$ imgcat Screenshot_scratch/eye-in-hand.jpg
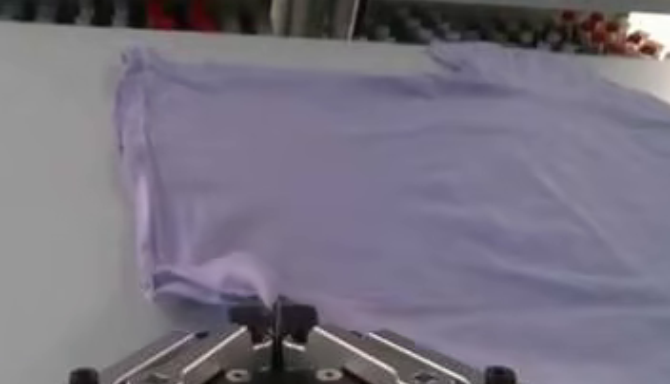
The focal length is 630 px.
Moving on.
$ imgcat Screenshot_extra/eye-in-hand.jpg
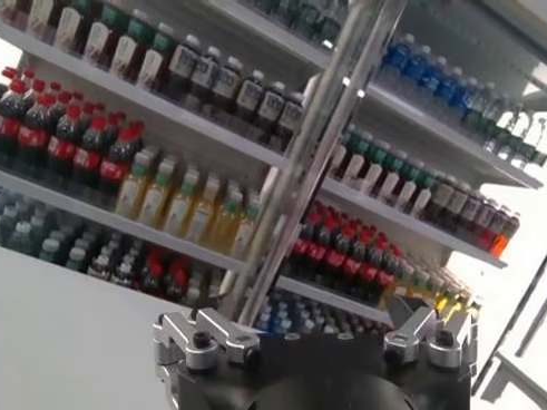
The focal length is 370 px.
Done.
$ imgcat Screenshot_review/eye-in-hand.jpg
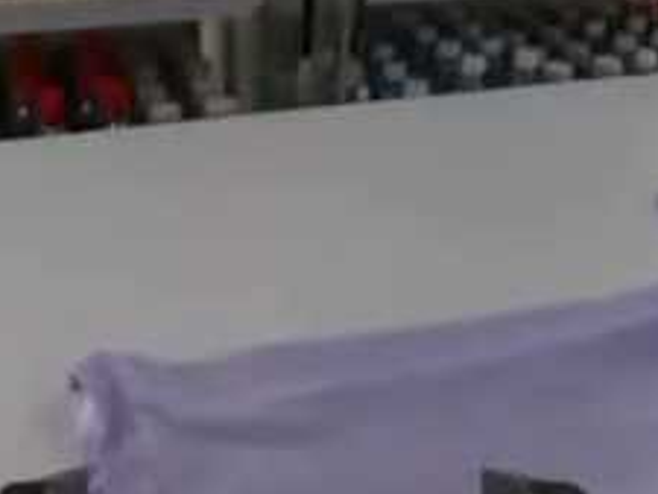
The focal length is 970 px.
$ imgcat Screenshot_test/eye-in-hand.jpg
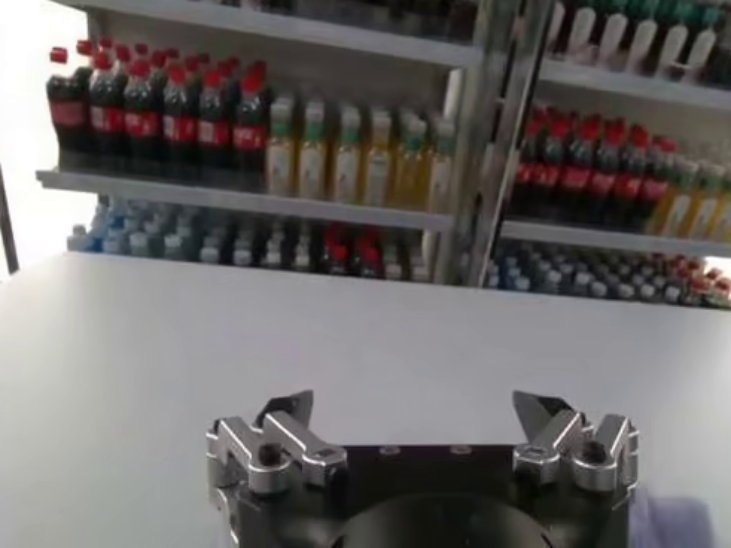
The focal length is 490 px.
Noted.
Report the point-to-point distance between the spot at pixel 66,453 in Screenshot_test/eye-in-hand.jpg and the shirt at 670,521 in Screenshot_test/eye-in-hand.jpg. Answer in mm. 410
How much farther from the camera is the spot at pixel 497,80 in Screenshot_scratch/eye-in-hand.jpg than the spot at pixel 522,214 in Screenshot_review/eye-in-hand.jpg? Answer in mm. 117
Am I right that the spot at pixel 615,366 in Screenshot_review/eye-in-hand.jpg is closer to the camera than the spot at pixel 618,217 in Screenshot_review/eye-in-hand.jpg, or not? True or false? True
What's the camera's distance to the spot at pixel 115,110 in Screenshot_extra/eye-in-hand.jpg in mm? 1334
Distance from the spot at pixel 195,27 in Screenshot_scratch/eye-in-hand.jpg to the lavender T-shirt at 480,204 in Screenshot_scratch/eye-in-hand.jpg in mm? 857
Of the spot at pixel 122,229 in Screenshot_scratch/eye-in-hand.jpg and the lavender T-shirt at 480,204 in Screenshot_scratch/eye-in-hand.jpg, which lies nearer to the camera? spot at pixel 122,229 in Screenshot_scratch/eye-in-hand.jpg
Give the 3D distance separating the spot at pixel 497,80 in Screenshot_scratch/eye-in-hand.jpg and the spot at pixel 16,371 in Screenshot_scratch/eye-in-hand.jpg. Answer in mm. 510
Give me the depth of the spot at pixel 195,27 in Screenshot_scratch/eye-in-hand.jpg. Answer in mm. 1160
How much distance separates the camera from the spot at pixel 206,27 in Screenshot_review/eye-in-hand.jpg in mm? 1432
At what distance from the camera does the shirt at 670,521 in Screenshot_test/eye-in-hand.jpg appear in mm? 324
